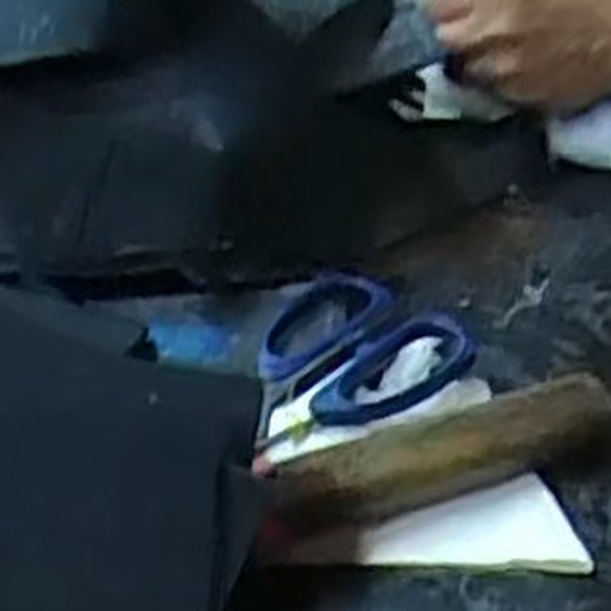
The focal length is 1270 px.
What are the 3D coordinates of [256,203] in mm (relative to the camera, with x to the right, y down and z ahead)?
(-25, -49, 639)

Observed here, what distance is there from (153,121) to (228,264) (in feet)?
0.249

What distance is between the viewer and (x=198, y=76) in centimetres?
59.8

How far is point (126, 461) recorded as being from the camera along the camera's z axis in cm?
42.3

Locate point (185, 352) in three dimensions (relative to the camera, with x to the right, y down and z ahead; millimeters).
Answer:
(-57, 22, 596)

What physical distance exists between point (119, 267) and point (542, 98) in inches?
10.08

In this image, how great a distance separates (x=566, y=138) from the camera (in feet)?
2.360

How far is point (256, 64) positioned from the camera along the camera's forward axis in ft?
1.973

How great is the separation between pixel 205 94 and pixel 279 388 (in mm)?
145

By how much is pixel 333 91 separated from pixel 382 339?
0.138m

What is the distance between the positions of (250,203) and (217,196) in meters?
0.017

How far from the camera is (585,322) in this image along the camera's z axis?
0.604 m

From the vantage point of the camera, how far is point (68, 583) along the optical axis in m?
0.405

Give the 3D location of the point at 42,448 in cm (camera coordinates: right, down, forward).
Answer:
(-9.0, 4.9, 42.8)

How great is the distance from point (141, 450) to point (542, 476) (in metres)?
0.167

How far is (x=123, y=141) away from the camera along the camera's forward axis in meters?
0.618

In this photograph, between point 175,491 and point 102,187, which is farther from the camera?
point 102,187

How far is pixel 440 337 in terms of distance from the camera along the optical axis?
0.575 meters

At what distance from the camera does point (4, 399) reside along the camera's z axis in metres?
0.439
